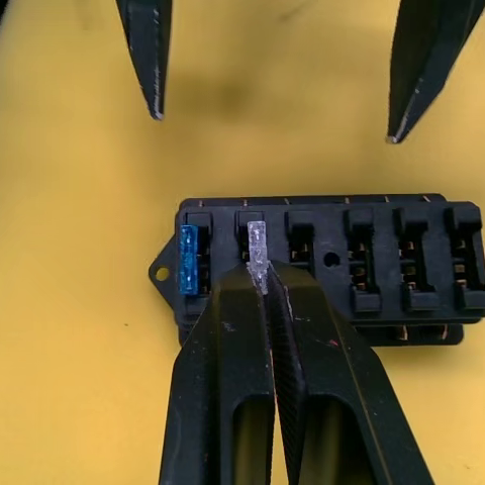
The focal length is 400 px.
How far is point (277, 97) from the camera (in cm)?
15.4
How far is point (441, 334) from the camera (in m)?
0.124
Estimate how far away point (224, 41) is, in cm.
15.9
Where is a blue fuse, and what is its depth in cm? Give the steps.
Pixel: (187, 231)
Edges: (188, 225), (188, 294)
Size in the image = 294 − 225 = 69 px
Real size ≈ 1.9 cm
Depth = focal length × real size ÷ size in the image = 400 × 1.9 ÷ 69 = 11.0 cm
